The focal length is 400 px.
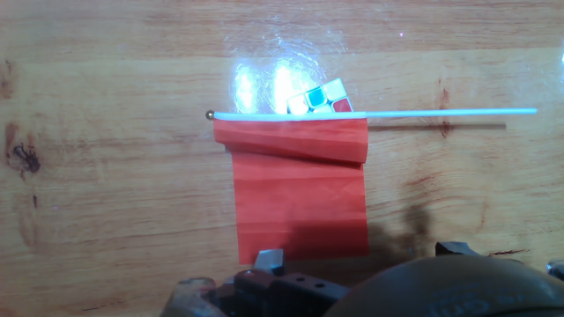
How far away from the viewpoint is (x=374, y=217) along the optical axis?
427 mm

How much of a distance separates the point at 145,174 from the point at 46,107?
0.125m

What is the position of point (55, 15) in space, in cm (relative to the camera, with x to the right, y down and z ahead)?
(-24.5, -15.3, 42.0)

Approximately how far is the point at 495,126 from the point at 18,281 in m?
0.529

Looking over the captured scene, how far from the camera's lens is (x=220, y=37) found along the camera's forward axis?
422mm

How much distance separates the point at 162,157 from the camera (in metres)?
0.424

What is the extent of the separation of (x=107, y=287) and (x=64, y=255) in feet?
0.182

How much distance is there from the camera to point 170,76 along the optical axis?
422 millimetres

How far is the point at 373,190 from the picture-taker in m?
0.426

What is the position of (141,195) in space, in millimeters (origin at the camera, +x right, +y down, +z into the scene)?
(-155, 37, 424)

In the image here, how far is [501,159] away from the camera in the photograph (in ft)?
1.392

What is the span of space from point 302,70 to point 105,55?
0.208 metres

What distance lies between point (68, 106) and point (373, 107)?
12.65 inches

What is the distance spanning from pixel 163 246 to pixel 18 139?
0.189 meters

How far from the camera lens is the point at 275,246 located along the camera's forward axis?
42.5 cm

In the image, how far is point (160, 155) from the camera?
0.424m

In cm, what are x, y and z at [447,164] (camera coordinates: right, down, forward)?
(16.9, 0.3, 42.5)

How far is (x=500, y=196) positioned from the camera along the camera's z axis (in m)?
0.425
